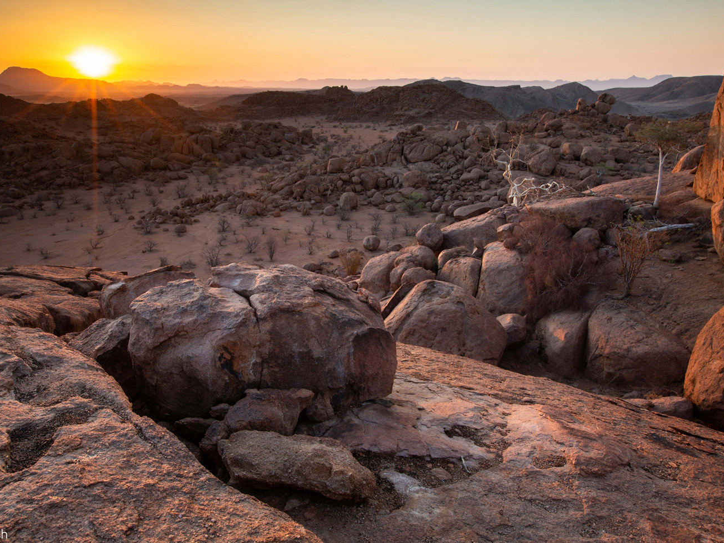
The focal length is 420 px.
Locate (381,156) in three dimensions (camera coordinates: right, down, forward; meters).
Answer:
(0.73, -4.40, 15.82)

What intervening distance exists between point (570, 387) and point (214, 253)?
25.9 ft

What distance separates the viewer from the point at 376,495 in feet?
6.94

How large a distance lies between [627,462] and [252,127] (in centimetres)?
2396

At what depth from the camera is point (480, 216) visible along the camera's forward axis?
28.1 ft

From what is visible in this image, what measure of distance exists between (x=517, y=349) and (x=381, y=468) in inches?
161

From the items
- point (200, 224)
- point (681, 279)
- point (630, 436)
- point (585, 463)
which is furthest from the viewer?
point (200, 224)

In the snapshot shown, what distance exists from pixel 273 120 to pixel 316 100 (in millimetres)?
7078

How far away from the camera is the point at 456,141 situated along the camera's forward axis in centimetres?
1593

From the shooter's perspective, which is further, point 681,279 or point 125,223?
point 125,223

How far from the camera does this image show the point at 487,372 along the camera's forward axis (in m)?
4.24

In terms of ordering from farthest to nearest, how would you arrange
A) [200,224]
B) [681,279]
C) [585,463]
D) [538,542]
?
[200,224] > [681,279] > [585,463] > [538,542]

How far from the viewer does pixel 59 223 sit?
1211 cm

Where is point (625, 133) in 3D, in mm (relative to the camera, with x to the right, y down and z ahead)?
(10729, -5641, 16999)

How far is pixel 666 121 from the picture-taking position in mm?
7963

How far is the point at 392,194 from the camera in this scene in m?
13.6

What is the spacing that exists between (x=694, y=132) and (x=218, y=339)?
10106 millimetres

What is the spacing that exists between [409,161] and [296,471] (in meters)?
14.6

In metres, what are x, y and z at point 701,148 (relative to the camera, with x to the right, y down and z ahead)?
(7.24, -2.62, 8.92)

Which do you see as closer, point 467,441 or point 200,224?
point 467,441

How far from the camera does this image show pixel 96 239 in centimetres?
1083

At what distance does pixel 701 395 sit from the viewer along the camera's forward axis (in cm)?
411
